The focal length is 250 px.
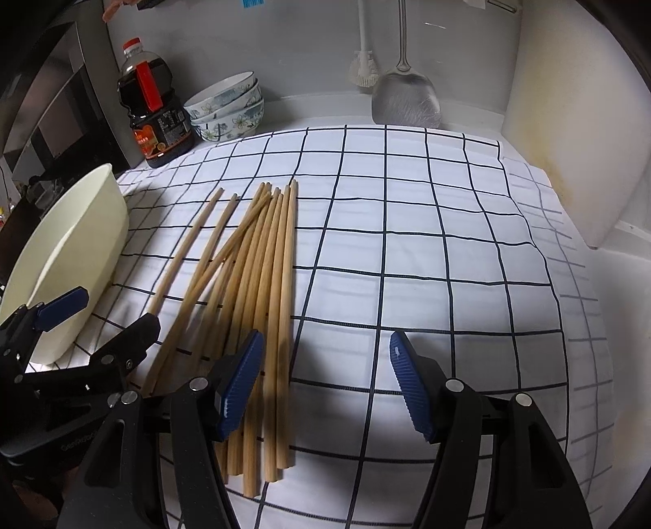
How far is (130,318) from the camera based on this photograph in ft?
0.547

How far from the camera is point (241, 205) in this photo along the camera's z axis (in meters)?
0.229

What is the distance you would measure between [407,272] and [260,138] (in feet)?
0.823

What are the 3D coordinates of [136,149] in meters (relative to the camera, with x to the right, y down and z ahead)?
(-0.414, -0.279, 0.373)

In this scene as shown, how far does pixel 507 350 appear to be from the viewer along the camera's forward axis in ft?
0.408

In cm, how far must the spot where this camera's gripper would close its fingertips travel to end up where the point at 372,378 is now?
3.1

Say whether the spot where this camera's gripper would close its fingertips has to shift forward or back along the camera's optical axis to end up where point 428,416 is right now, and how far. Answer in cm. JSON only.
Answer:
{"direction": "back", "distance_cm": 6.3}

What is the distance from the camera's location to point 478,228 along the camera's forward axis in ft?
0.593

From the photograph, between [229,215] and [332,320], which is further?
[229,215]

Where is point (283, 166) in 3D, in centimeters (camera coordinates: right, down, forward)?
(-4.8, -12.4, 25.8)

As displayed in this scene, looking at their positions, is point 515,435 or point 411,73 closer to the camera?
point 515,435

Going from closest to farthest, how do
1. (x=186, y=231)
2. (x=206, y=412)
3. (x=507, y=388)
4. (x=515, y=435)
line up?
1. (x=515, y=435)
2. (x=206, y=412)
3. (x=507, y=388)
4. (x=186, y=231)

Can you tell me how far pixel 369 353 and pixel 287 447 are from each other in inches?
2.82

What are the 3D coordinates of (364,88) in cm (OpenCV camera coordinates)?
(6.0, -29.9, 31.1)

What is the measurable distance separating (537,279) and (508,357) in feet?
0.236

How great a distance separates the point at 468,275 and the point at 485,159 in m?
0.171

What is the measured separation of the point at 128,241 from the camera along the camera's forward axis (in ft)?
0.751

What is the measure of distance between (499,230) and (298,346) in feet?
0.614

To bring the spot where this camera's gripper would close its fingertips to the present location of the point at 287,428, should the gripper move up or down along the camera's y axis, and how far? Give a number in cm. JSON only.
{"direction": "down", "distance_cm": 4.5}

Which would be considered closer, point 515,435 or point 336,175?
point 515,435

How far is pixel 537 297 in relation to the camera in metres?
0.137

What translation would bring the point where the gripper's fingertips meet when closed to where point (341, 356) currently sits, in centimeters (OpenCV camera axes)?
(0.7, 0.9, 1.1)

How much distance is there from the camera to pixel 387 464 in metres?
0.101

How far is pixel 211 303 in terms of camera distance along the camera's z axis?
6.52 inches

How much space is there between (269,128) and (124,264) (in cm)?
29.7

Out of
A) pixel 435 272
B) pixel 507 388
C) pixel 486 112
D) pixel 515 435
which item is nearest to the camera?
pixel 515 435

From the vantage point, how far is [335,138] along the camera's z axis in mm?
259
